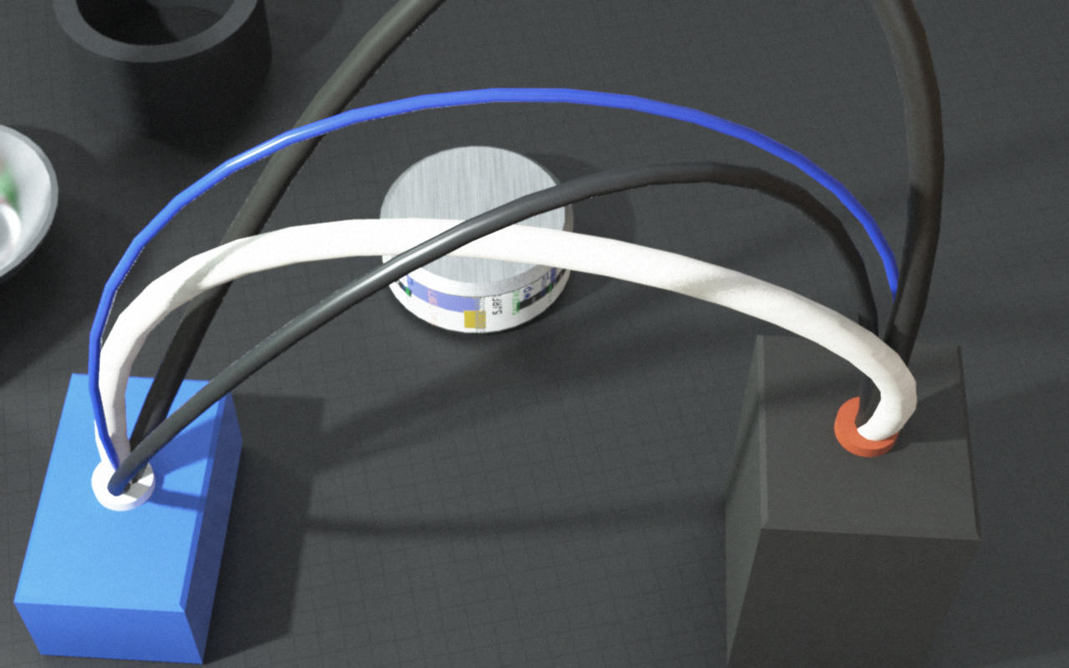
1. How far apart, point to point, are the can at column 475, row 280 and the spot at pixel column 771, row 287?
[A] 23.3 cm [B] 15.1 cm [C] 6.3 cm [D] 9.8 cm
A
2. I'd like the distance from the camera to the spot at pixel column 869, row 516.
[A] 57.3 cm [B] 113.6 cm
A
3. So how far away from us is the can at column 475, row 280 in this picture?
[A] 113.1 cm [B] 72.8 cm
B
